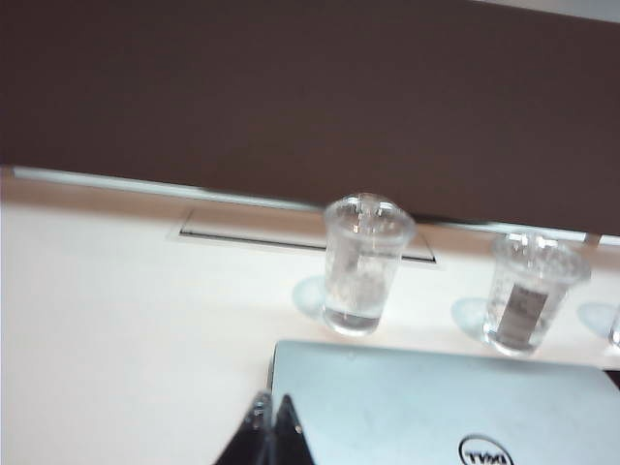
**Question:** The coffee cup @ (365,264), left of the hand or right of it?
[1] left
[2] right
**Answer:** [2] right

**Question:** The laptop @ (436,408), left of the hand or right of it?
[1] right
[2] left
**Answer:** [1] right

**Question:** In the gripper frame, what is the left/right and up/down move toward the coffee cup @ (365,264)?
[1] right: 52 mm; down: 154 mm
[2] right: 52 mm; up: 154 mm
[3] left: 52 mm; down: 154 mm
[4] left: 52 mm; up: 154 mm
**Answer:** [1] right: 52 mm; down: 154 mm

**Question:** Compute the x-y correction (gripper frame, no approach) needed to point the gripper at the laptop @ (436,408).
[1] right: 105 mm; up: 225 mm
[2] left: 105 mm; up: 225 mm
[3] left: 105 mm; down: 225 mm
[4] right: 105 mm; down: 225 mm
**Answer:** [4] right: 105 mm; down: 225 mm

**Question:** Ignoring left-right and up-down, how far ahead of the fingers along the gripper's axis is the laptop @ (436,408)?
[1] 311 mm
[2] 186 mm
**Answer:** [2] 186 mm

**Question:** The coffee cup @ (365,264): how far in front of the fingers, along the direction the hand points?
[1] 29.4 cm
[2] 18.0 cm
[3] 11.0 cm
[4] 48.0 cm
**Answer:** [1] 29.4 cm

